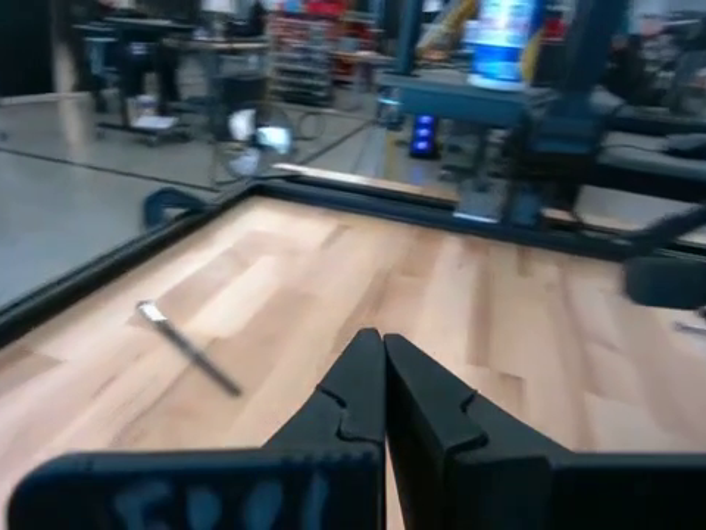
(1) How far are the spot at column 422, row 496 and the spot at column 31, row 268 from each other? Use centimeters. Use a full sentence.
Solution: A straight line from the spot at column 422, row 496 to the spot at column 31, row 268 would be 238.1 cm long.
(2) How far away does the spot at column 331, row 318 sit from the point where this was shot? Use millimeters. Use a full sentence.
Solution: The spot at column 331, row 318 has a depth from the camera of 406 mm.
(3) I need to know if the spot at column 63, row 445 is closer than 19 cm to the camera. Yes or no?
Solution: No.
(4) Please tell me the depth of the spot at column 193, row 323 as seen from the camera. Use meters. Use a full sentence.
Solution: From the viewpoint of this photo, the spot at column 193, row 323 is 0.379 m away.
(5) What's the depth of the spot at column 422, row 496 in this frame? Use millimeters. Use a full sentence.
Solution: Relative to the camera, the spot at column 422, row 496 sits at a depth of 72 mm.
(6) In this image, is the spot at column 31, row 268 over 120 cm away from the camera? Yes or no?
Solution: Yes.
